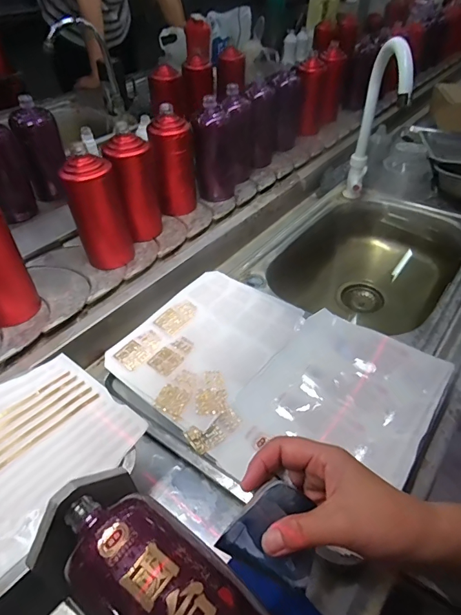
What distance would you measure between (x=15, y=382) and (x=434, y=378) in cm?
49.9

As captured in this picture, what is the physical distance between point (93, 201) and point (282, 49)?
152.0cm

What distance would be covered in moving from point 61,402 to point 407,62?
2.262 feet

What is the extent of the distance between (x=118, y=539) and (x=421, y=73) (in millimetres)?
1981

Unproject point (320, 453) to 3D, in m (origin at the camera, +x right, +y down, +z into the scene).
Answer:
(0.066, 0.108, 0.293)

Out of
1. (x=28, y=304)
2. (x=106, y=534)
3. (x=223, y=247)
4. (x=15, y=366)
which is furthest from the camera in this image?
(x=223, y=247)

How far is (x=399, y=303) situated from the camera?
0.788 meters

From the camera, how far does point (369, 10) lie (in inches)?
81.08

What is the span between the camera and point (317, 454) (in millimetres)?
292

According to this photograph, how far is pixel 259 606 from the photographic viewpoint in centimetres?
28.2

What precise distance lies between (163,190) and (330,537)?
2.245 ft

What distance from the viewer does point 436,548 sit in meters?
0.258

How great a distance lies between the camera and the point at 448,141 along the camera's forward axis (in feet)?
3.621

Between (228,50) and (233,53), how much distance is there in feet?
0.057

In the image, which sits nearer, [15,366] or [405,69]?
[15,366]

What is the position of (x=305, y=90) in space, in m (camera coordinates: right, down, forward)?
(0.192, -0.550, 1.046)

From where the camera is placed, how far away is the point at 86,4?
134.5 centimetres

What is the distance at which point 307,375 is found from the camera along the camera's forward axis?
535 millimetres

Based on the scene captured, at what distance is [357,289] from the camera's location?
810 millimetres

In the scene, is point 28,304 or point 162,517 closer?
point 162,517

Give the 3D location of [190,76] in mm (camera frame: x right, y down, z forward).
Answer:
(-107, -614, 1107)

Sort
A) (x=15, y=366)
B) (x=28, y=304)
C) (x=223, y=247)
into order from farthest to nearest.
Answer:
1. (x=223, y=247)
2. (x=28, y=304)
3. (x=15, y=366)

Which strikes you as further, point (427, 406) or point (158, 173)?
point (158, 173)
